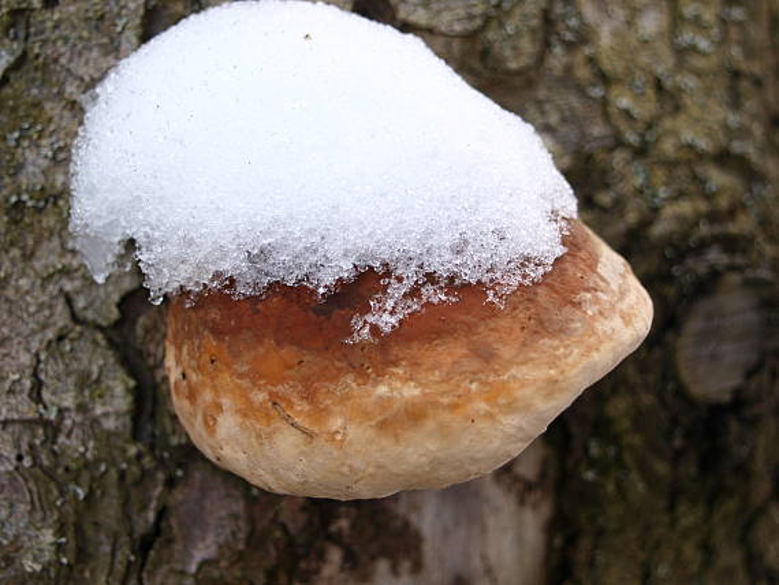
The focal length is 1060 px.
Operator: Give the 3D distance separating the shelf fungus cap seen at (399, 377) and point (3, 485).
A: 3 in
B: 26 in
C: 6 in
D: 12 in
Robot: C
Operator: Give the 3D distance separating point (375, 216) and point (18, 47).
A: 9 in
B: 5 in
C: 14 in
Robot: B
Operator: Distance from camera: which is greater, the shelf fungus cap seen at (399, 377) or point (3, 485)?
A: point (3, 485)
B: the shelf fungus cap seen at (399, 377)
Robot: A
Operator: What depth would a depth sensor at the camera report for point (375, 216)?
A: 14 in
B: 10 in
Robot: B
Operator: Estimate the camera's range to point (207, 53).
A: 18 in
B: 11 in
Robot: B
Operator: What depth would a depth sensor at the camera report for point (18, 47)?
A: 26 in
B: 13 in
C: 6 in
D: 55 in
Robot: B
